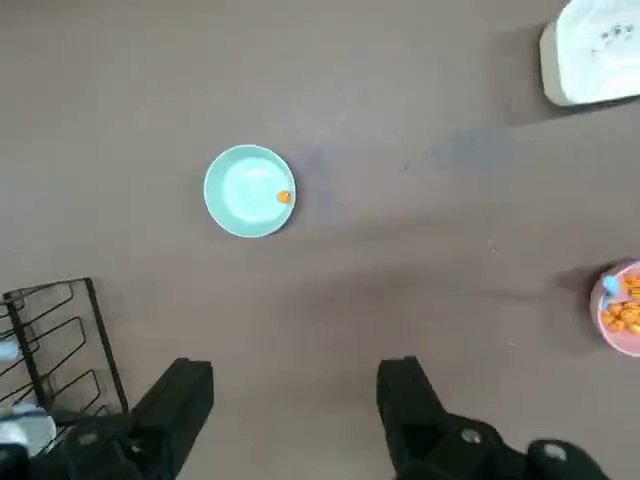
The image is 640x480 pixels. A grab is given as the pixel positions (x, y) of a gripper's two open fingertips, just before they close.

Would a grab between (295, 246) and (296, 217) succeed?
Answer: No

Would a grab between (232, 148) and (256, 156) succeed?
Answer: No

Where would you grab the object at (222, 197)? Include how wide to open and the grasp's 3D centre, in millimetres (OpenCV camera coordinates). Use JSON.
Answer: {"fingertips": [[241, 139], [247, 164]], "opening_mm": 34, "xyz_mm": [-107, -125, 527]}

